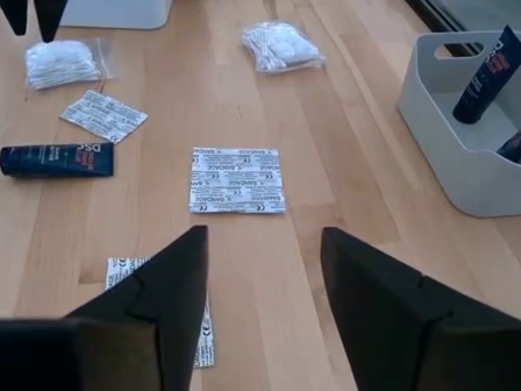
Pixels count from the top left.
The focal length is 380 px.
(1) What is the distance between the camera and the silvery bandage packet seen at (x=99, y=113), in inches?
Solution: 17 inches
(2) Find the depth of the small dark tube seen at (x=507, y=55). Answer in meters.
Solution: 0.37 meters
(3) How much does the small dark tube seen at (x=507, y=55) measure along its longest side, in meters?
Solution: 0.10 meters
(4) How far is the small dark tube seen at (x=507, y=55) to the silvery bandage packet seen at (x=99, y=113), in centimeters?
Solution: 43 centimeters
